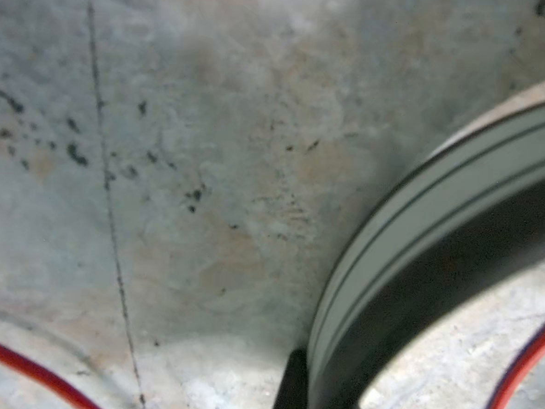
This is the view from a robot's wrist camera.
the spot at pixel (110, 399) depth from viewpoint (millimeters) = 111
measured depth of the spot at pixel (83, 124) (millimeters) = 71
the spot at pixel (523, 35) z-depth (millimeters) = 54
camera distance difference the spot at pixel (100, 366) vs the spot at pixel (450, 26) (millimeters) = 49
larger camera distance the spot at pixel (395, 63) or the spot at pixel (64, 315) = spot at pixel (64, 315)
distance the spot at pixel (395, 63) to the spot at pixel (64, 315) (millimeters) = 105
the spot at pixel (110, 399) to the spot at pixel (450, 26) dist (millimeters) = 137
